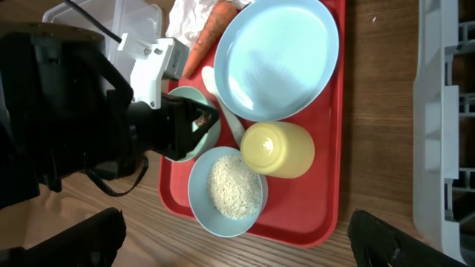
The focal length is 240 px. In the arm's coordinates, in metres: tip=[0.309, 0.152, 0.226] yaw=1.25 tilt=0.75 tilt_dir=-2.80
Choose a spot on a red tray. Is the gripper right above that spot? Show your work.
Red tray: pixel (295, 222)
Spot straight below the gripper: (329, 184)
Gap right in the picture ≈ -0.045 m
Gap up in the picture ≈ -0.052 m
Picture right, in the arm's axes = (cos(yaw), sin(yaw)) = (cos(1.25), sin(1.25)) = (0.315, 0.949)
Picture up, in the arm's axes = (-sin(yaw), cos(yaw)) = (-0.949, 0.315)
Move = gap right · picture right + gap up · picture up = -0.045 · (0.315, 0.949) + (-0.052) · (-0.949, 0.315) = (0.035, -0.059) m
Target = tip + move = (0.309, 0.152) + (0.035, -0.059) = (0.344, 0.093) m
Distance to move = √(0.035² + (-0.059)²) = 0.069 m
Lined up (within 0.02 m)? 0.069 ≥ 0.02, so no
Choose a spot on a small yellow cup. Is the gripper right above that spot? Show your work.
Small yellow cup: pixel (277, 147)
Spot straight below the gripper: (329, 184)
Gap right in the picture ≈ -0.036 m
Gap up in the picture ≈ 0.040 m
Picture right, in the arm's axes = (cos(yaw), sin(yaw)) = (cos(1.25), sin(1.25)) = (0.315, 0.949)
Picture up, in the arm's axes = (-sin(yaw), cos(yaw)) = (-0.949, 0.315)
Move = gap right · picture right + gap up · picture up = -0.036 · (0.315, 0.949) + 0.040 · (-0.949, 0.315) = (-0.049, -0.022) m
Target = tip + move = (0.309, 0.152) + (-0.049, -0.022) = (0.260, 0.130) m
Distance to move = √((-0.049)² + (-0.022)²) = 0.054 m
Lined up (within 0.02 m)? 0.054 ≥ 0.02, so no
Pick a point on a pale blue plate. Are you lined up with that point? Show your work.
Pale blue plate: pixel (277, 51)
Spot straight below the gripper: (329, 184)
Gap right in the picture ≈ -0.063 m
Gap up in the picture ≈ 0.187 m
Picture right, in the arm's axes = (cos(yaw), sin(yaw)) = (cos(1.25), sin(1.25)) = (0.315, 0.949)
Picture up, in the arm's axes = (-sin(yaw), cos(yaw)) = (-0.949, 0.315)
Move = gap right · picture right + gap up · picture up = -0.063 · (0.315, 0.949) + 0.187 · (-0.949, 0.315) = (-0.197, -0.001) m
Target = tip + move = (0.309, 0.152) + (-0.197, -0.001) = (0.112, 0.151) m
Distance to move = √((-0.197)² + (-0.001)²) = 0.197 m
Lined up (within 0.02 m)? 0.197 ≥ 0.02, so no
